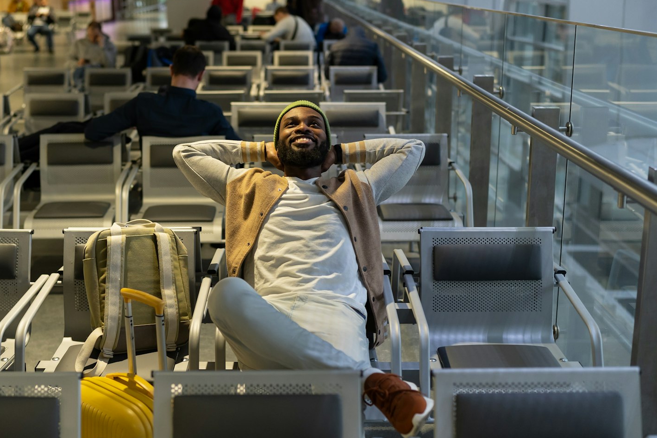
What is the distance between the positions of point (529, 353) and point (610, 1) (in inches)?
335

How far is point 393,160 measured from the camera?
3117 millimetres

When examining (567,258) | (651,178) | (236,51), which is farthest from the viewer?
(236,51)

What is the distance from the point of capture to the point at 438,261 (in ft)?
9.98

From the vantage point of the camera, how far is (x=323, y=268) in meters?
2.81

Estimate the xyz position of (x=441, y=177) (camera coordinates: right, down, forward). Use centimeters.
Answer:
(61, -22, 455)

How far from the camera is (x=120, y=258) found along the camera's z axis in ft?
9.27

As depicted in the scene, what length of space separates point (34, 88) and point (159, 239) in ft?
18.1

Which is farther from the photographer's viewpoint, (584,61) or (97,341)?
(584,61)

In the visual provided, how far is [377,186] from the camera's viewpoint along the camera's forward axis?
10.1 feet

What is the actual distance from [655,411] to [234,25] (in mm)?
15570

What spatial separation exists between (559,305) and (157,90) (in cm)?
509

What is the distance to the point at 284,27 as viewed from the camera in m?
11.0

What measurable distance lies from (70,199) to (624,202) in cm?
341

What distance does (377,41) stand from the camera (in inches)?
425

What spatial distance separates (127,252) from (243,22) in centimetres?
1911

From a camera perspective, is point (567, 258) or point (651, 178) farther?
point (567, 258)

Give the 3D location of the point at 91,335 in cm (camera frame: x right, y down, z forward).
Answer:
(-80, 39, 281)

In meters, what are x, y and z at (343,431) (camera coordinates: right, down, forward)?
(0.03, 0.48, 1.92)

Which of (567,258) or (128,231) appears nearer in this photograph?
(128,231)

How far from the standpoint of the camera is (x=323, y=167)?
3.14 metres

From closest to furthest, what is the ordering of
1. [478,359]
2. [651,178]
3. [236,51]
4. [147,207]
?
[651,178] → [478,359] → [147,207] → [236,51]

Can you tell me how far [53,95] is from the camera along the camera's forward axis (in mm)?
6377
